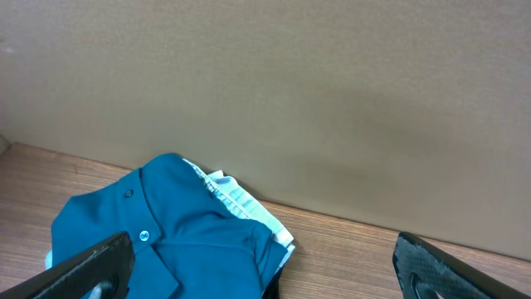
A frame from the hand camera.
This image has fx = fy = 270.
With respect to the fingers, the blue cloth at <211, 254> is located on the left.
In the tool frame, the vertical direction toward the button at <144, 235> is down.
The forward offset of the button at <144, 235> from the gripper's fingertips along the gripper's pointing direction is 16.8 cm.
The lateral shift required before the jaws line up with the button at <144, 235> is 14.2 cm to the left.
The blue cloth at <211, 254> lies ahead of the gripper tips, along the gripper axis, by 16.0 cm.
